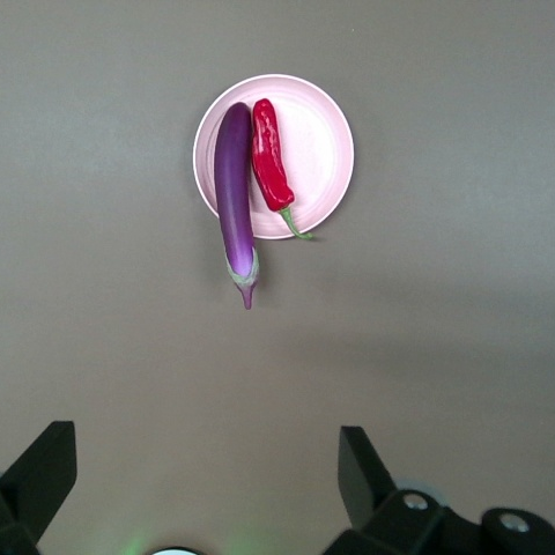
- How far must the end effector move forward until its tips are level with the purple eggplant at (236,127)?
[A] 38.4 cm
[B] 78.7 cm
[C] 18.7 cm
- A
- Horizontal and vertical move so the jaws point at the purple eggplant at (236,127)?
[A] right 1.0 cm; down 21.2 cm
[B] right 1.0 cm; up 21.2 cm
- B
